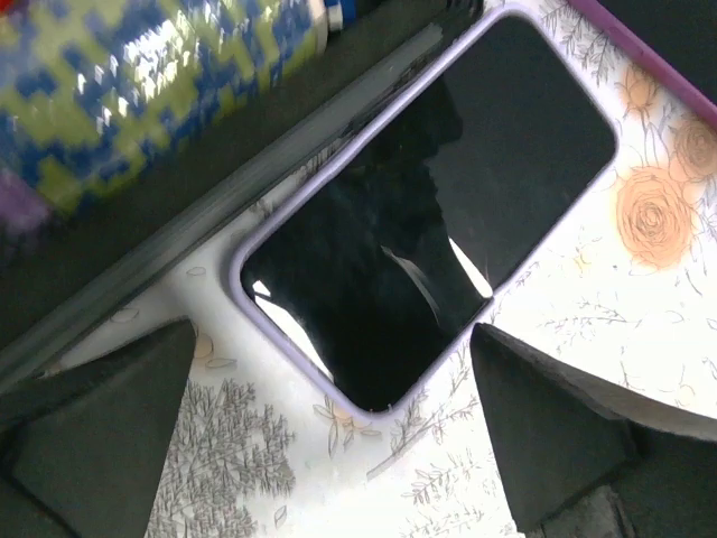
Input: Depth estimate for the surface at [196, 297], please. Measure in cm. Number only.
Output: 15.2
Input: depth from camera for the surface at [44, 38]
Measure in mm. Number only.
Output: 83
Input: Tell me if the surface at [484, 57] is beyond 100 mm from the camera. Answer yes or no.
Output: yes
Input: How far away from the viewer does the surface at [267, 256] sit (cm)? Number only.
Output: 15.0
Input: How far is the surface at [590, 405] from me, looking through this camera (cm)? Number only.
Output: 8.5
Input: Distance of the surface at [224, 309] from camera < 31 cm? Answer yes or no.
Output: yes
